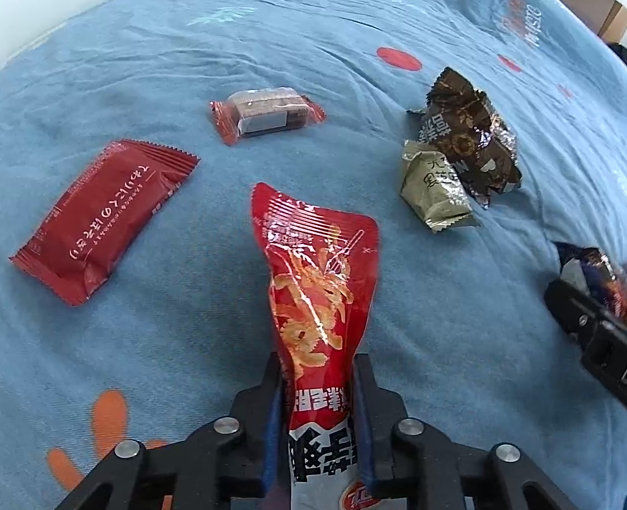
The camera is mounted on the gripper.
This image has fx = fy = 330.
Q1. In this picture, how far from the camera is the point at (x=532, y=62)?
A1. about 19.6 inches

Q2. The point at (x=458, y=260) is it farther from camera than the point at (x=97, y=256)?
A2. yes

Q3. How much distance separates the camera from the point at (x=516, y=118)?
A3. about 9.9 inches

Q4. Pick the farther one: the point at (x=541, y=77) or the point at (x=48, y=397).
A4. the point at (x=541, y=77)

Q5. What's the distance to the point at (x=98, y=38) from the camera position?
A5. about 9.3 inches

